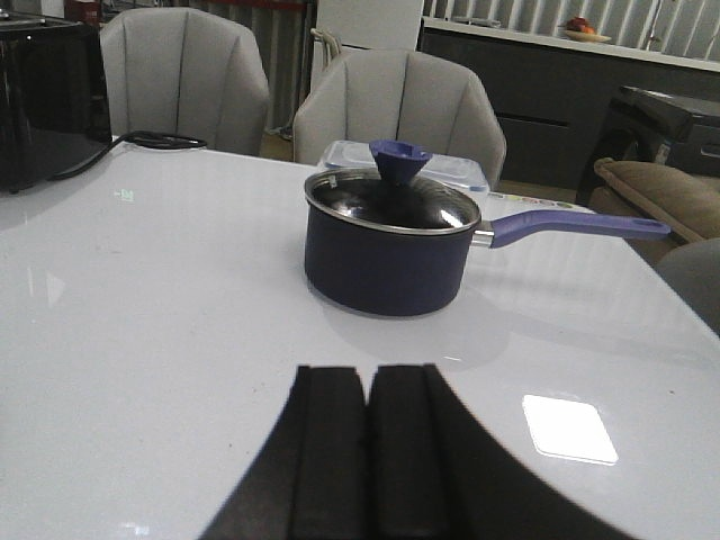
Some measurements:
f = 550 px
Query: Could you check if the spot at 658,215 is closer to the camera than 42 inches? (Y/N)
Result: N
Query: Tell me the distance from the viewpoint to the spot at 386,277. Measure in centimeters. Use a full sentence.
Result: The spot at 386,277 lies at roughly 48.8 centimeters from the camera.
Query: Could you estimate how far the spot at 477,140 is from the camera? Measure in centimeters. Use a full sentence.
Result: Measured from the camera, the spot at 477,140 is 129.4 centimeters away.
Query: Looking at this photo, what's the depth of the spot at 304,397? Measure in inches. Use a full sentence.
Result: The distance between the lens and the spot at 304,397 is 4.0 inches.
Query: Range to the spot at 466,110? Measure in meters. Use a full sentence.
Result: From where the picture was taken, the spot at 466,110 is about 1.326 meters away.
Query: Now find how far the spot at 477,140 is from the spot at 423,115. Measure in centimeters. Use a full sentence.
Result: The Euclidean distance from the spot at 423,115 to the spot at 477,140 measures 16.2 centimeters.
